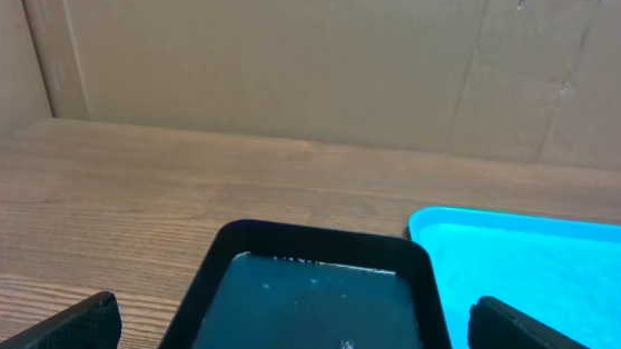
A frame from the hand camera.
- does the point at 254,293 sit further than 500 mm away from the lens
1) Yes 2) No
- 2
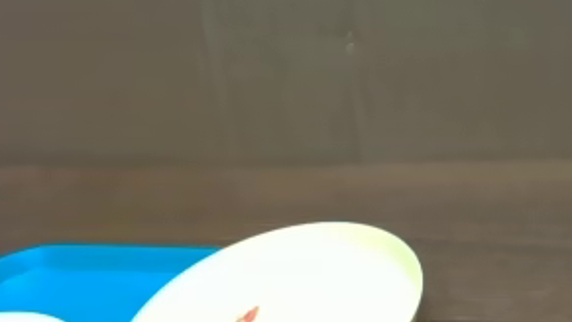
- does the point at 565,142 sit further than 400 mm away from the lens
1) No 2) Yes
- 2
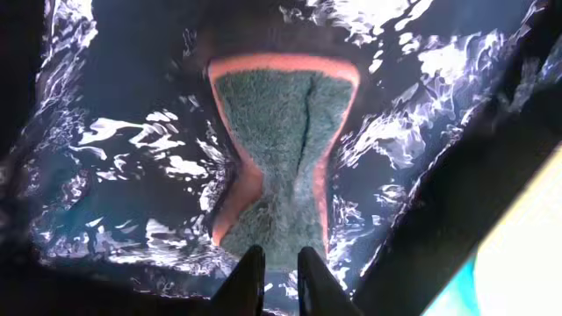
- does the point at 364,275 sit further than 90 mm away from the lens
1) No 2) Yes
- 2
